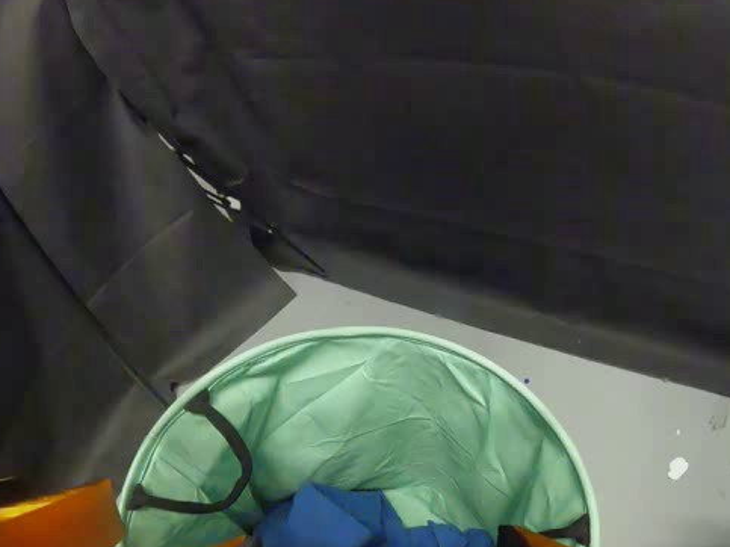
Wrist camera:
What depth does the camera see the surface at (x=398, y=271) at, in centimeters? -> Somewhere near 99.9 centimeters.
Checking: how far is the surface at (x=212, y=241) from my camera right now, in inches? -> The depth is 37.1 inches.
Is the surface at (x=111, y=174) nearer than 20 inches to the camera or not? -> No
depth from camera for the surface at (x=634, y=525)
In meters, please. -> Estimated at 0.623 meters.
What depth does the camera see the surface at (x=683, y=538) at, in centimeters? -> Depth: 58.4 centimeters.
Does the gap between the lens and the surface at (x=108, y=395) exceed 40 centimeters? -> Yes
